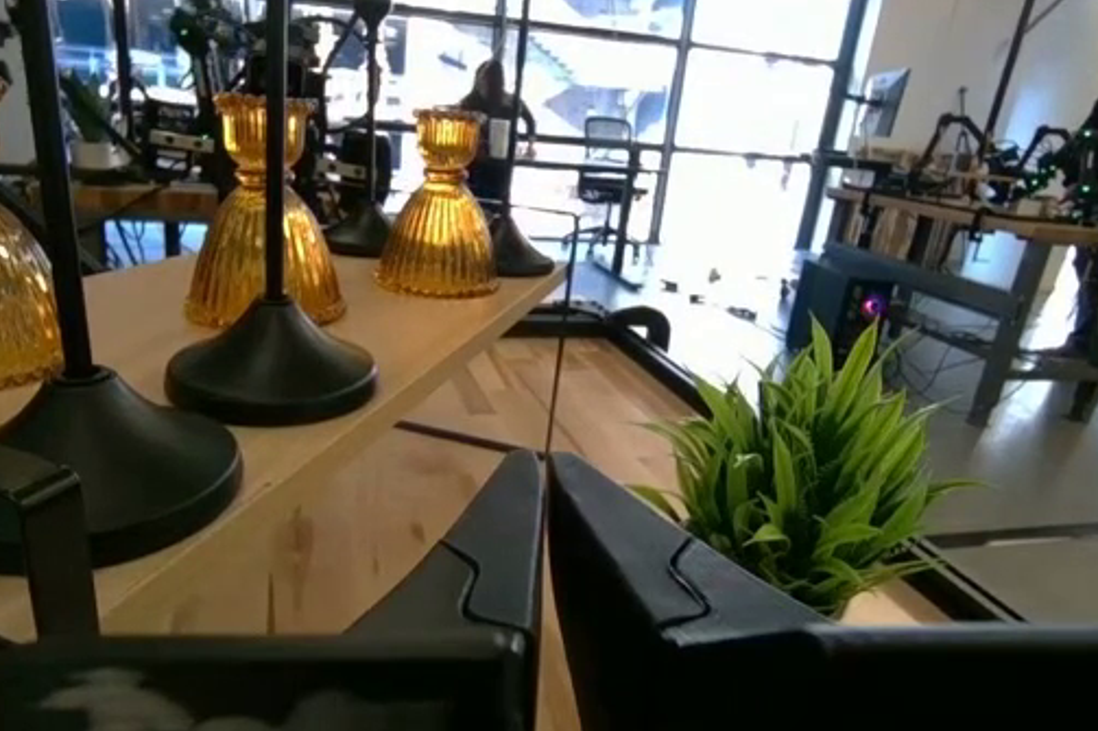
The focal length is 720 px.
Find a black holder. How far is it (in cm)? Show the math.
Location: (271, 374)
Opposite edges: (171, 361), (372, 361)
Span in pixels = 372 - 171 = 201 px
Actual span: about 6.5 cm
Depth = focal length * actual span / span in pixels = 720 * 6.5 / 201 = 23.3 cm
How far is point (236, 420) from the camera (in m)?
0.211
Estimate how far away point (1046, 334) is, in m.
3.109
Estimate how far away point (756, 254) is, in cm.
489.5
